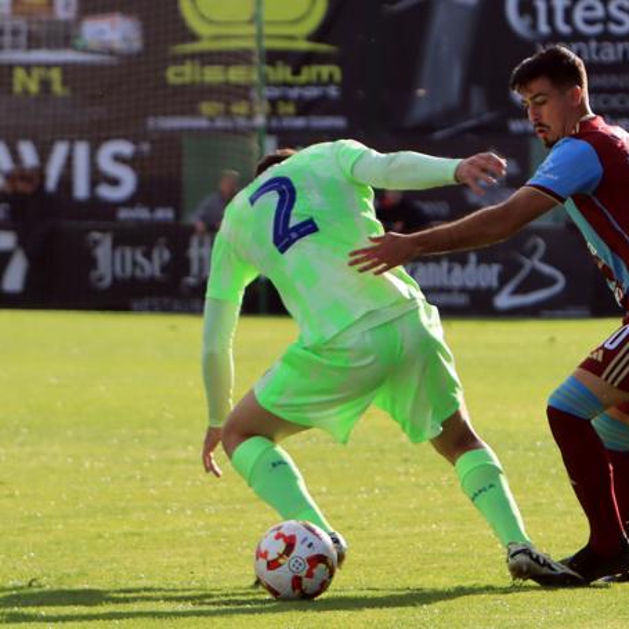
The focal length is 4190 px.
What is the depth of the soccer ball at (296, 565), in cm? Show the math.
Edge pixels: (254, 560), (338, 560)
True size ≈ 30.8 cm
Apparent size = 338 - 254 = 84 px
Distance from the camera = focal length · true size / apparent size = 4190 · 30.8 / 84 = 1536.3 cm
